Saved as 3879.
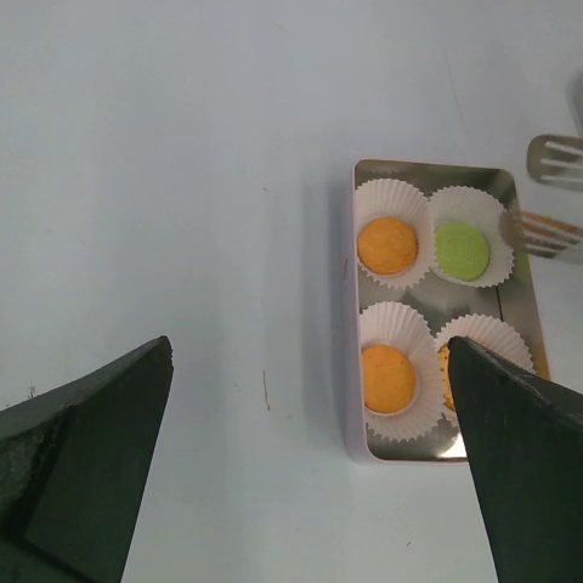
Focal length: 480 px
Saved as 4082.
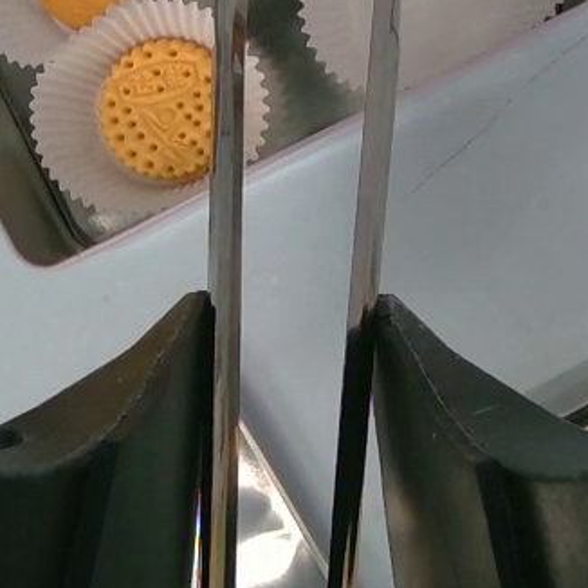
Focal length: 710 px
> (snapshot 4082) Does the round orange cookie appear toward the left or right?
left
